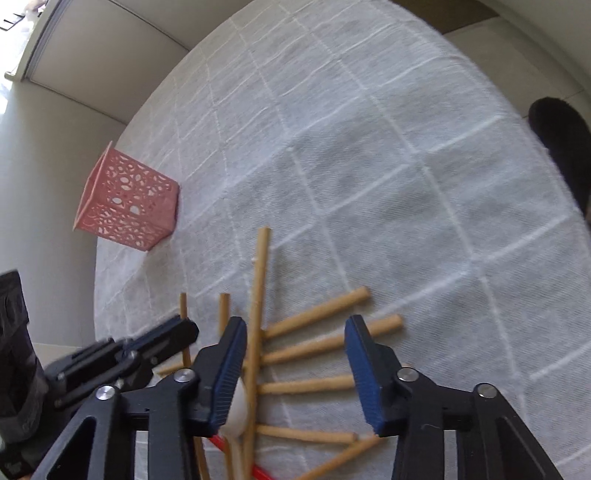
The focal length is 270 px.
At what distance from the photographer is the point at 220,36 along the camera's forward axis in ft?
1.053

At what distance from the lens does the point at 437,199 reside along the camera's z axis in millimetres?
134

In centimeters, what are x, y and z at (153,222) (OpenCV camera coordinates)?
(-14.0, -2.6, 24.3)

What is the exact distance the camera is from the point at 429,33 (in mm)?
153

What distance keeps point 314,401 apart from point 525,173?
18.1 centimetres

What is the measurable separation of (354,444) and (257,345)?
0.091 meters

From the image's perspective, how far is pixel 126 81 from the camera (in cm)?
65.4

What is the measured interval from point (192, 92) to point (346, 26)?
0.763 ft

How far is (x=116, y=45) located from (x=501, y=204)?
3.183ft

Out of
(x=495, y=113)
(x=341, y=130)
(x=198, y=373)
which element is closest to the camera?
(x=198, y=373)

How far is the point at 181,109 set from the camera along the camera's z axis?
327 millimetres

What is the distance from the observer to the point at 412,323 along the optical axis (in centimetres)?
13.1

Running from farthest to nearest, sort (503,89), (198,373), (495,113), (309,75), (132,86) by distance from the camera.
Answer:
(132,86) → (503,89) → (309,75) → (495,113) → (198,373)

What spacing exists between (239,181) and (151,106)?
352 millimetres

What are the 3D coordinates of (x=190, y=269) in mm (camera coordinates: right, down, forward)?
(-96, 19, 233)

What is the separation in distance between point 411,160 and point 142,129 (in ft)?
1.500

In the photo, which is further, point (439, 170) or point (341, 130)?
point (341, 130)

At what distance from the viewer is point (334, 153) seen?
0.174 metres

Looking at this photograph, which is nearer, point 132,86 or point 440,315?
point 440,315

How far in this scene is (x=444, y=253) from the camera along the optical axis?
0.128 meters

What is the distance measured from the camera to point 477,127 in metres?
0.123

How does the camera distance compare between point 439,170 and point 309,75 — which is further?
point 309,75

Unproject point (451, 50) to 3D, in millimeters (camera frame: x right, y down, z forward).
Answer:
(116, -148, 141)
